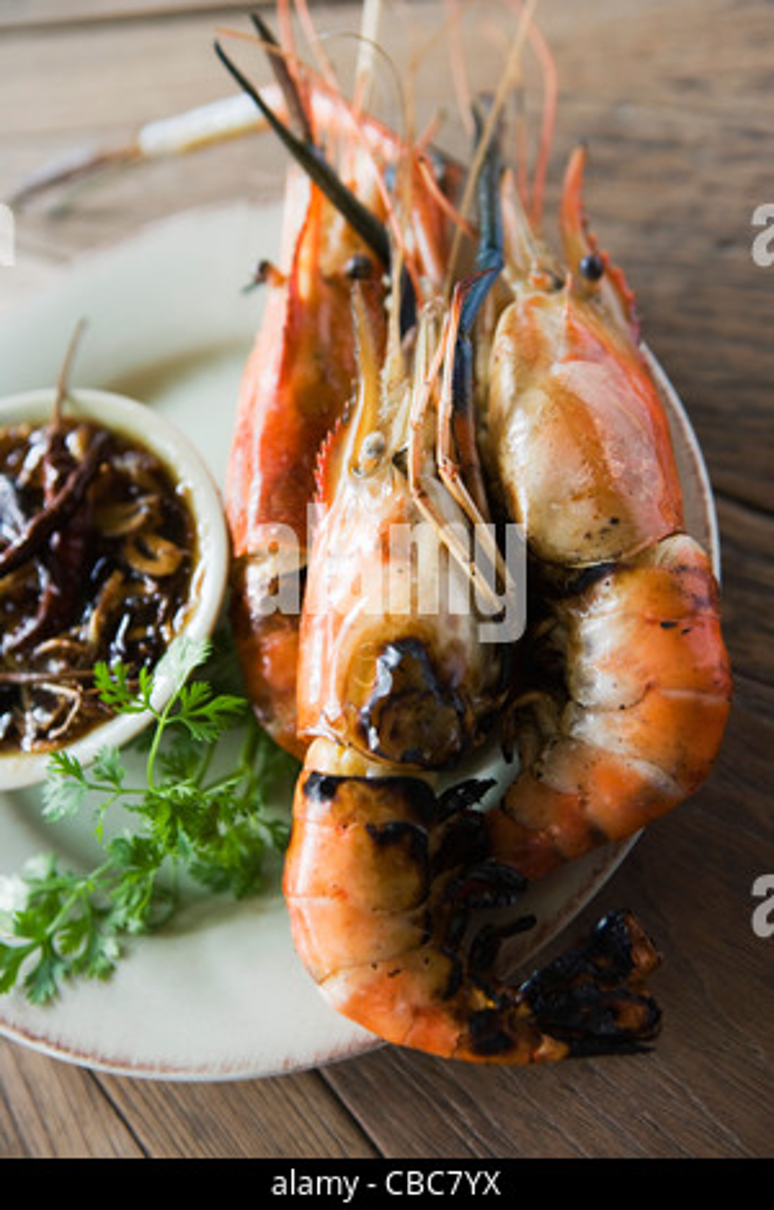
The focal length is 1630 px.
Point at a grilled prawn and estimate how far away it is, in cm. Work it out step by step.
Location: (416, 733)
Edge pixels: (362, 316), (463, 1059)
Size in pixels = sqrt((463 - 362)^2 + (1059 - 316)^2) = 750 px
Physical size ≈ 17.0 cm
Depth = focal length * physical size / size in pixels = 1630 * 17.0 / 750 = 36.9 cm
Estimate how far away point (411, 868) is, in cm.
36.3
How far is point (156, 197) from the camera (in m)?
0.531
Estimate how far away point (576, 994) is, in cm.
35.7
